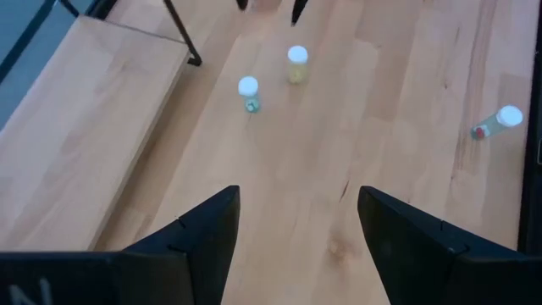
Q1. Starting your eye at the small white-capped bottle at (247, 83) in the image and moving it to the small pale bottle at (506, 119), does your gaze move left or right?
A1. right

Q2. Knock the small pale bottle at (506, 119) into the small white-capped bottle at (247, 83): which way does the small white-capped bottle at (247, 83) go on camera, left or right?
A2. left

